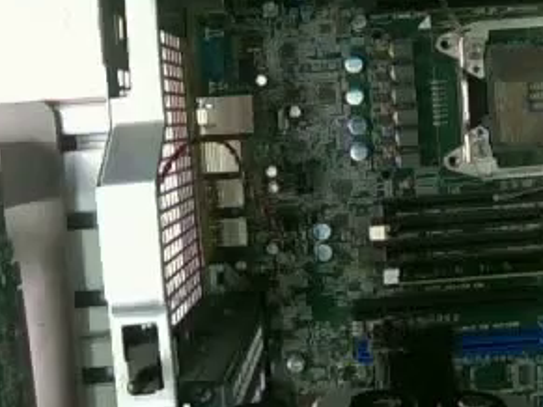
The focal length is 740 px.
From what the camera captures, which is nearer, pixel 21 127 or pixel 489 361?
pixel 489 361

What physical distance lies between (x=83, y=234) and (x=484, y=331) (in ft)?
0.676

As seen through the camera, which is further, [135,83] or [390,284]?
[390,284]

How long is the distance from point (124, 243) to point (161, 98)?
1.72 inches

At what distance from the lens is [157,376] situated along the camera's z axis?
0.215 metres

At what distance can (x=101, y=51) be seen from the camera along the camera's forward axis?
222mm

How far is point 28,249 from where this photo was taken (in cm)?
39.0

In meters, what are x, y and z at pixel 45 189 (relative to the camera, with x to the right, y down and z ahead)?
(-0.111, -0.008, 0.384)

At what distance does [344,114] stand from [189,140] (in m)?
0.077

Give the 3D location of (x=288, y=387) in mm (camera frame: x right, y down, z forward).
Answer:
(9, 89, 368)

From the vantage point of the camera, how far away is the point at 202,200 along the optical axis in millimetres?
334

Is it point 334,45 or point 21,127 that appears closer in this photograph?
point 334,45

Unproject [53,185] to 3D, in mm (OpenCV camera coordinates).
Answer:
(-108, -10, 385)

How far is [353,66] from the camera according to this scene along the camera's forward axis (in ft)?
1.103

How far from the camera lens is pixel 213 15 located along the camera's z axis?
0.343 metres

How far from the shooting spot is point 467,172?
34.3 centimetres

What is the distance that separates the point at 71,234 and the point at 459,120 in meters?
0.203

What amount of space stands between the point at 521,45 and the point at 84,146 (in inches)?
8.74

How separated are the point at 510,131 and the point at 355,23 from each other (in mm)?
90

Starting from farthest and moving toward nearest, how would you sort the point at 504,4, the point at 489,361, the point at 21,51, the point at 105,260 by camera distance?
1. the point at 21,51
2. the point at 489,361
3. the point at 504,4
4. the point at 105,260

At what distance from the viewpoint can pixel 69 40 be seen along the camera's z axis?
378mm

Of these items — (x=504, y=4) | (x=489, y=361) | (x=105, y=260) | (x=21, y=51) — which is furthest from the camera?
(x=21, y=51)

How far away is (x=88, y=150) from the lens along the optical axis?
0.384 m
